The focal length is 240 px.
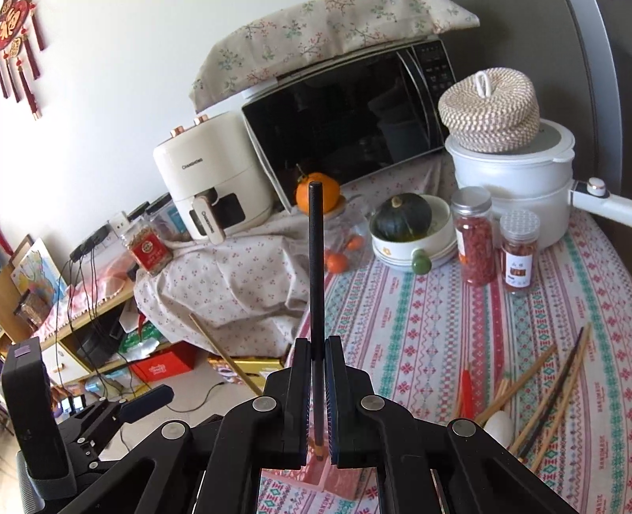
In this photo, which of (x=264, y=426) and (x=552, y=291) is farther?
(x=552, y=291)

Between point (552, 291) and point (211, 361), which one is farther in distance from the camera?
point (211, 361)

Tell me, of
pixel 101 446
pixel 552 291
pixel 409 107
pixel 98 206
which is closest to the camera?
pixel 101 446

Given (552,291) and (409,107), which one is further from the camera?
(409,107)

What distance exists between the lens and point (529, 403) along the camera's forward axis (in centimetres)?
24.2

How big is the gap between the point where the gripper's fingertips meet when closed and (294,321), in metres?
0.640

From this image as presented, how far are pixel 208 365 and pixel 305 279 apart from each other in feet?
1.883

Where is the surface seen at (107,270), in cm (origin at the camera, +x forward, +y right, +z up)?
(80.6, -72.0, -1.4)

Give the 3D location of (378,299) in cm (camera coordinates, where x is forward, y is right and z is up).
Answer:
(48.5, 10.4, -5.7)

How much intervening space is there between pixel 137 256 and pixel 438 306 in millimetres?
724

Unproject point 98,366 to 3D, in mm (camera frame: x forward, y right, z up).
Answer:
(840, -846, -388)

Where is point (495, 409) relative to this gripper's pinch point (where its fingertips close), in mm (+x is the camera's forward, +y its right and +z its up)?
(127, 203, -127)

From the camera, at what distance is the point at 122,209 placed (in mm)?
870

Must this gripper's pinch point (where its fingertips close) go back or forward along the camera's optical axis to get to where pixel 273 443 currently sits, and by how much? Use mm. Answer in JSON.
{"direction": "back", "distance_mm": 68}

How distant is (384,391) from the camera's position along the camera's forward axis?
0.349 metres

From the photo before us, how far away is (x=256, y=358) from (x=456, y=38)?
38.77 inches

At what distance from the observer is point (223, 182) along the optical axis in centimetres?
62.9

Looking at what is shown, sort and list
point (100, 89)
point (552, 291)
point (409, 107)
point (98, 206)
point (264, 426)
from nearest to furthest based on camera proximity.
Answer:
1. point (264, 426)
2. point (552, 291)
3. point (409, 107)
4. point (100, 89)
5. point (98, 206)

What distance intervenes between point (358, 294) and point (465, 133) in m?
0.324

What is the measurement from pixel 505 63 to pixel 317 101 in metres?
0.488

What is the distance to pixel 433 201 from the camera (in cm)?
50.7

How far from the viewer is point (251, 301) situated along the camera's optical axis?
73.3 centimetres

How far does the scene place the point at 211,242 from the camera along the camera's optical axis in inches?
27.40

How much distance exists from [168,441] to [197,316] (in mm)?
744

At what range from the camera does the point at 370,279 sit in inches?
20.87

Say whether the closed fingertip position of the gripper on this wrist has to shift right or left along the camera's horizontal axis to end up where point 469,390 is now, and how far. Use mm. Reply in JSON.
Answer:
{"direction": "right", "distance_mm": 178}

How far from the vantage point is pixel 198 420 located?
2.597 ft
